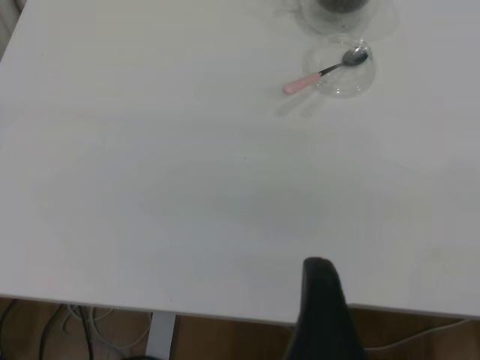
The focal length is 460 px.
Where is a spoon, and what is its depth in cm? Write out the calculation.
Position in the image: (355, 56)
Opposite edges: (282, 88), (366, 51)
Span in pixels = sqrt((366 - 282)**2 + (88 - 51)**2) = 92 px
True span ~ 11.8 cm
Depth = focal length * true span / span in pixels = 460 * 11.8 / 92 = 59.0 cm
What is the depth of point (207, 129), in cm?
54.3
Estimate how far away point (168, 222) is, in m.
0.495
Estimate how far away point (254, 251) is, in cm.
48.0
